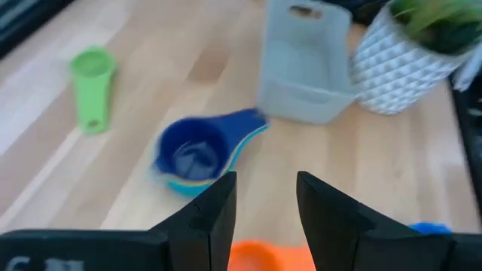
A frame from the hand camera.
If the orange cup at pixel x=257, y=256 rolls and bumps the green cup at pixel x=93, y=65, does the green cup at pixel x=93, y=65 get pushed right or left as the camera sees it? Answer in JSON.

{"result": "left"}

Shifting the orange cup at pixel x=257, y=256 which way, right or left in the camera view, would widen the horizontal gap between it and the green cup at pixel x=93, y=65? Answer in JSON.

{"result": "right"}

